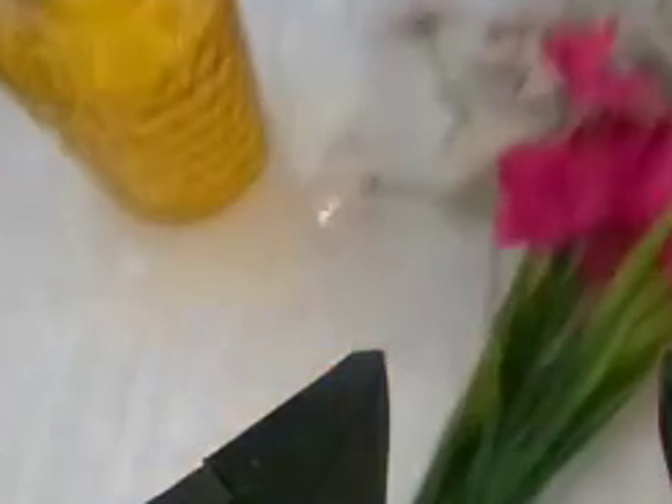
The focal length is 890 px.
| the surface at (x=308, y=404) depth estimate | 9 centimetres |
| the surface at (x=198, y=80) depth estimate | 25 centimetres |
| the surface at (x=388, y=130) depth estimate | 31 centimetres |
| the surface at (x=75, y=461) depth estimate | 28 centimetres |
